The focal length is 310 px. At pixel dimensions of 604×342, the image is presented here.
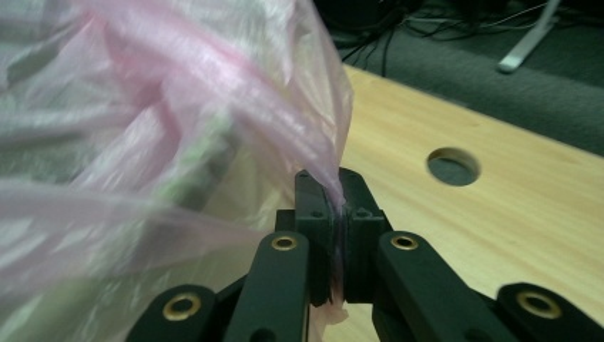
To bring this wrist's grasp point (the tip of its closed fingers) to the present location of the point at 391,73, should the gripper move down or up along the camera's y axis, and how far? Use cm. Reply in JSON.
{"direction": "up", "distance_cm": 46.2}

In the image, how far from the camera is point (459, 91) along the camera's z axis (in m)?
1.31

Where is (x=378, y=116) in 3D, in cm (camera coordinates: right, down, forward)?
(8.9, -6.4, 36.0)

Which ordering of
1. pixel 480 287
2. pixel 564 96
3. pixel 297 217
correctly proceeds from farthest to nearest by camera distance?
pixel 564 96
pixel 480 287
pixel 297 217

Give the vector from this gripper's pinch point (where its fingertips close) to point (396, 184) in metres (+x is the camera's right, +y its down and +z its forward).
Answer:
(0.084, 0.007, 0.188)

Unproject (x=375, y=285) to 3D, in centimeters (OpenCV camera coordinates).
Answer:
(1.8, 2.8, 7.6)

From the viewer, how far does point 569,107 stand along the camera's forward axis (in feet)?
3.87

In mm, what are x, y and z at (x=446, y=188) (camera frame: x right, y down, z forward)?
(137, 17, 291)

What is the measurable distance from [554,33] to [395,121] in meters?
1.67

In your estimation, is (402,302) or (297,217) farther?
(297,217)

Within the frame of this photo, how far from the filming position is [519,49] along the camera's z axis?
1381mm

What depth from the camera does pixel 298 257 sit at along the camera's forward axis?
2.54 inches

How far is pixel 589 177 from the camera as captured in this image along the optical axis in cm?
28.0

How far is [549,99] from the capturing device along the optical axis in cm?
121.8

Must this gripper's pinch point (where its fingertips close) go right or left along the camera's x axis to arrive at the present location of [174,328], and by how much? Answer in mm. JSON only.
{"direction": "left", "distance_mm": 29}

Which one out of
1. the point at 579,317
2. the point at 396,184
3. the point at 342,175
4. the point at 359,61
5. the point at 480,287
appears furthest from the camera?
the point at 359,61

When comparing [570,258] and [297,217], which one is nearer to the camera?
[297,217]

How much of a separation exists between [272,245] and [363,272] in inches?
1.03

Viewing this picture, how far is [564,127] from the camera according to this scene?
1.13 metres

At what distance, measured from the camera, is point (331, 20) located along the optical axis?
1.56 m

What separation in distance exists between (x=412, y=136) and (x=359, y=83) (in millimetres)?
109

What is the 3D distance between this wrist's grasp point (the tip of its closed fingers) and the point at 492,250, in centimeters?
21.0

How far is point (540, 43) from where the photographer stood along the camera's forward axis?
1433mm

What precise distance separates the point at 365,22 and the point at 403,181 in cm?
144.7

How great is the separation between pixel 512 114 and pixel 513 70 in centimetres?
28.1

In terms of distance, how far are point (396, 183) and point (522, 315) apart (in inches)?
10.08

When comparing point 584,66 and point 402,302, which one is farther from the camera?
point 584,66
